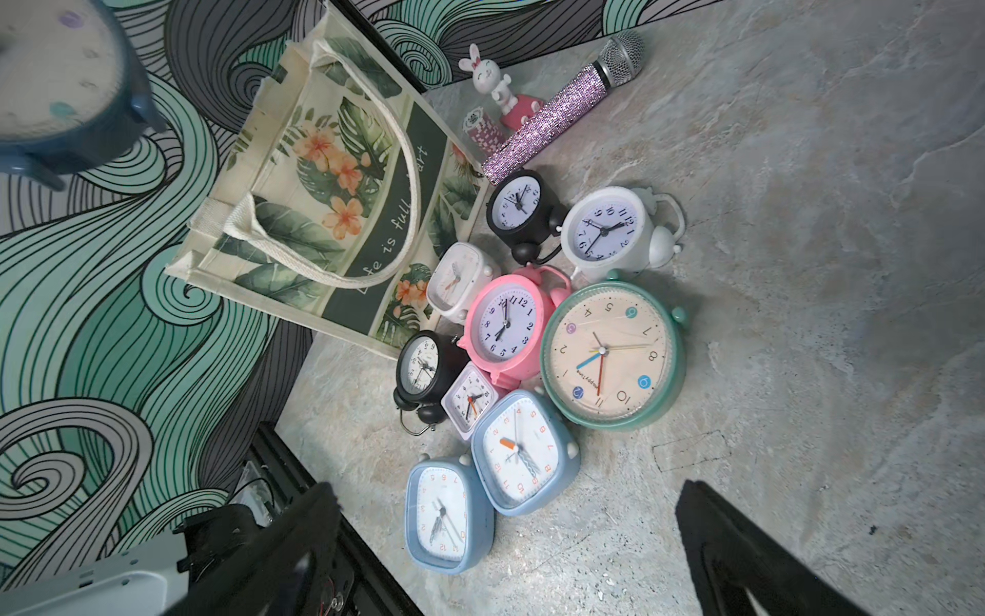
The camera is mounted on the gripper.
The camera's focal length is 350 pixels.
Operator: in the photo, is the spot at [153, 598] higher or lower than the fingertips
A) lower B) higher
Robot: A) lower
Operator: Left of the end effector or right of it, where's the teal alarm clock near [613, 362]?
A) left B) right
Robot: B) right
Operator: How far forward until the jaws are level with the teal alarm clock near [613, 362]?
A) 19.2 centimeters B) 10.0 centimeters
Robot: A) 19.2 centimeters
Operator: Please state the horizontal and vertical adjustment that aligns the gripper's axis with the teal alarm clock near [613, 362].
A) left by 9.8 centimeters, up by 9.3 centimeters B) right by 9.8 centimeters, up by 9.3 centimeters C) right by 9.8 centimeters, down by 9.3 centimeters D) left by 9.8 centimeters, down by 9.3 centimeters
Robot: C) right by 9.8 centimeters, down by 9.3 centimeters
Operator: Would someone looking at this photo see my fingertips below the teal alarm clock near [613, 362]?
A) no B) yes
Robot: B) yes
